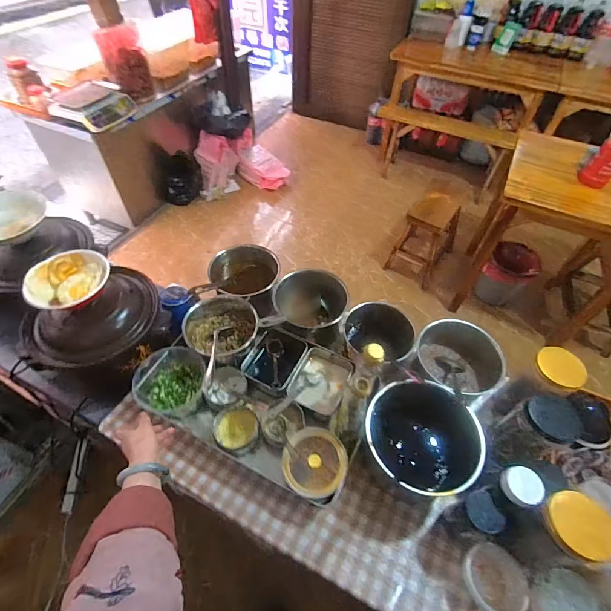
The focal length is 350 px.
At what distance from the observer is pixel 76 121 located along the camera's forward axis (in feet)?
5.03

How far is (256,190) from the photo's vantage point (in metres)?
2.25

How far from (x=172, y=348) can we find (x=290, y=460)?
33.1 centimetres

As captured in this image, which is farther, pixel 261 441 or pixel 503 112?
pixel 503 112

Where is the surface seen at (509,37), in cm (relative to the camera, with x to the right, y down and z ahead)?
(114.5, -151.0, 197.1)

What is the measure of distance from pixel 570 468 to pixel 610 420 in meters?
0.16

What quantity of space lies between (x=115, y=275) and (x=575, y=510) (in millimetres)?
888

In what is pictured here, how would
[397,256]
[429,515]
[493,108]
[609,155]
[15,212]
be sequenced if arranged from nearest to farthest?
[429,515]
[15,212]
[609,155]
[397,256]
[493,108]

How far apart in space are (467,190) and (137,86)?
79.83 inches

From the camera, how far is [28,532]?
3.507ft

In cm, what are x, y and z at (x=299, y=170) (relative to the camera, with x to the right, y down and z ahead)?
(-3.6, -84.7, 220.4)

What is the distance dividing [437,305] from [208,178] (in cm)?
153.4

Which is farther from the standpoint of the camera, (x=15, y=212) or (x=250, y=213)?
(x=250, y=213)

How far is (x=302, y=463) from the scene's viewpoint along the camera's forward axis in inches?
25.12

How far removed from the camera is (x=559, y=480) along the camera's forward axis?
0.58 meters

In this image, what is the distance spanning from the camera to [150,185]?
6.648ft

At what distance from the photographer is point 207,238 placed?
6.653 feet

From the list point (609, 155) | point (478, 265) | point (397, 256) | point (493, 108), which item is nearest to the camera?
point (609, 155)

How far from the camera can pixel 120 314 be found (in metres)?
0.70

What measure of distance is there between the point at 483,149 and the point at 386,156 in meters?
0.61

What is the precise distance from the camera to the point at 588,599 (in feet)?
1.70

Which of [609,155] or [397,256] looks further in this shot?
[397,256]

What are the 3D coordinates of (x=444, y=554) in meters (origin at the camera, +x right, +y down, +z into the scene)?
(0.235, 0.421, 0.592)
